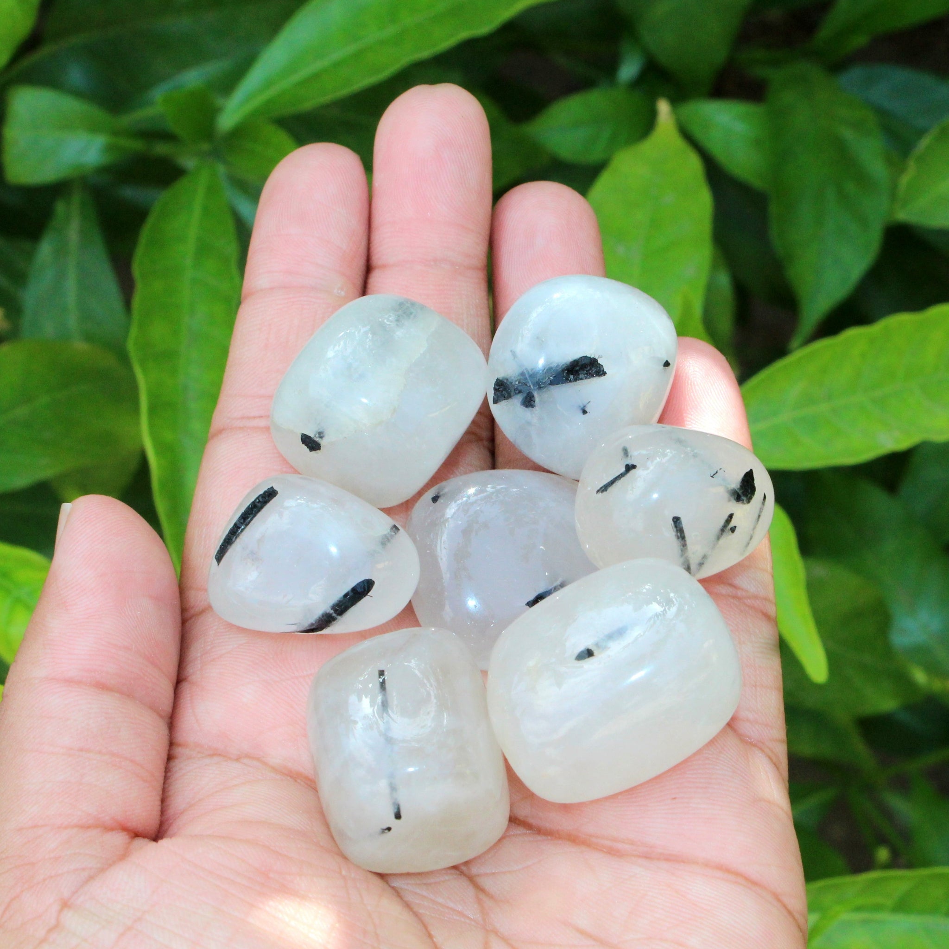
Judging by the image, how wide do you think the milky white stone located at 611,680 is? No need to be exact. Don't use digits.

thirty-five millimetres

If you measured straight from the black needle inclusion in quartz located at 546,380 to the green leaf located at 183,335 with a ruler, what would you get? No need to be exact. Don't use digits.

sixty-five millimetres

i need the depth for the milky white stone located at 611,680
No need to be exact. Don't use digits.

two hundred one millimetres

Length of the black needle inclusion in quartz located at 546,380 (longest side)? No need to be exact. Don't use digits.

seventeen millimetres

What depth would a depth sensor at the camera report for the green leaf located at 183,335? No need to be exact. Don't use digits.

two hundred fifty millimetres

